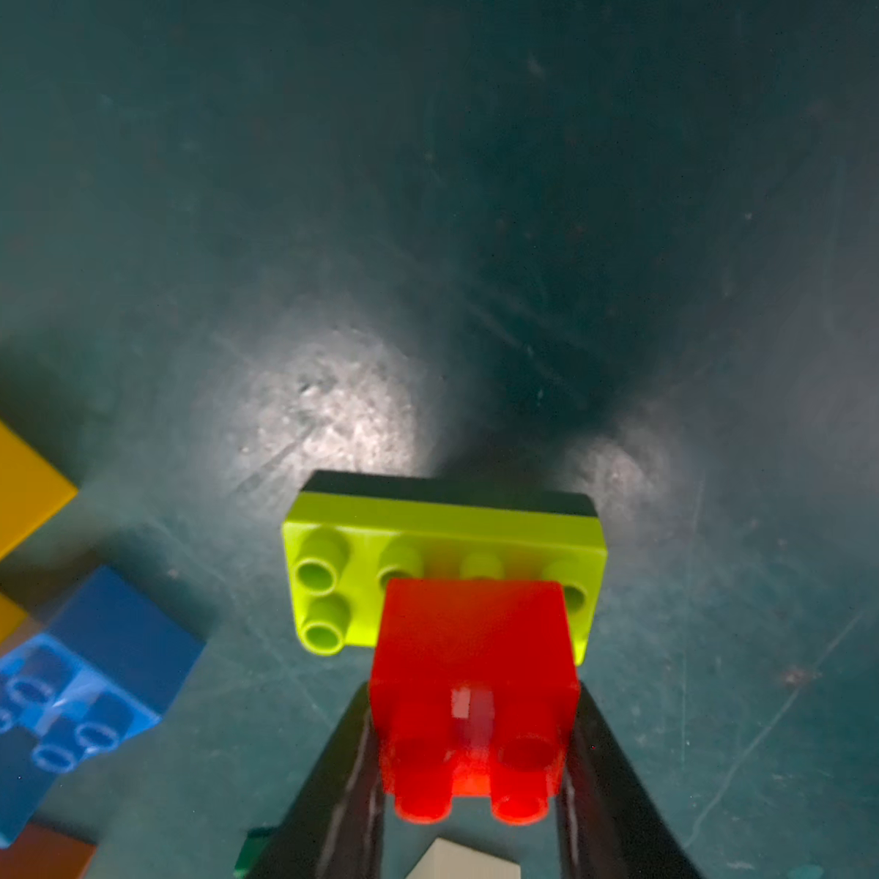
| width across the red lego brick at (x=474, y=682) (inches) | 1 |
| lens-to-red lego brick at (x=474, y=682) distance (inches) | 3 |
